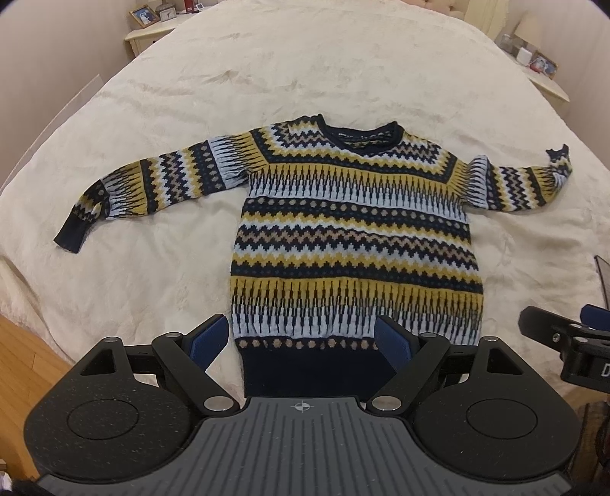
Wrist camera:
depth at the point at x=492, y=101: 24 inches
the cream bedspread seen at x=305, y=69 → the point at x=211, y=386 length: 30 inches
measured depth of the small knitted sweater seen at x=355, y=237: 16 inches
